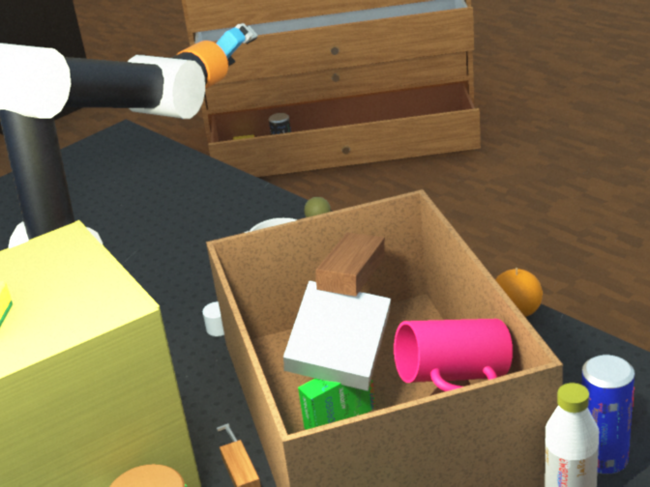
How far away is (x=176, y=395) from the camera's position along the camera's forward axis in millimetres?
1094

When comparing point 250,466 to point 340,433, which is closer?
point 340,433

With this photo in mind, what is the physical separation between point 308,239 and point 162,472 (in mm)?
424

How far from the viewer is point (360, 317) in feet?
4.198

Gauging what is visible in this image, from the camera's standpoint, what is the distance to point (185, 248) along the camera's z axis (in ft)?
5.505

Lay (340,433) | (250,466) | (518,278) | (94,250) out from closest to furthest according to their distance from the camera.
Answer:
(340,433)
(94,250)
(250,466)
(518,278)

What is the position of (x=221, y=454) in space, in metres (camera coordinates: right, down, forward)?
(-0.123, 0.253, 1.254)

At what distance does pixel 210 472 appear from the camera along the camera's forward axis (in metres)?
1.248

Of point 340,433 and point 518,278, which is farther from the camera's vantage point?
point 518,278

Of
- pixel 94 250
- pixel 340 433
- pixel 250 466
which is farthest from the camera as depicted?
pixel 250 466

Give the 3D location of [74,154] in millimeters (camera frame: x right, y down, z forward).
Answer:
(-482, -173, 2010)

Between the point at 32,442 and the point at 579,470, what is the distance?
1.807ft

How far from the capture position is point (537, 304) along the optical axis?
4.638 feet

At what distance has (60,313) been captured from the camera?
3.434 ft

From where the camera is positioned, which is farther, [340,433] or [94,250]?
[94,250]

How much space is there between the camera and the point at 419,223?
4.715 feet

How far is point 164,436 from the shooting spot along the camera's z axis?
1109mm

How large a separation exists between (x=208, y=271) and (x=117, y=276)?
0.525 metres

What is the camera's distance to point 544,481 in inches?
46.19

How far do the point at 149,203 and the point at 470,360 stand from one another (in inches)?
32.76

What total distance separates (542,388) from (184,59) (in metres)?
0.722

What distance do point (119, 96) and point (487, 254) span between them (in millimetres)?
1643

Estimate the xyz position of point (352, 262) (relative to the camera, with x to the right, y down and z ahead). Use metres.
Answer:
(0.034, 0.023, 1.306)
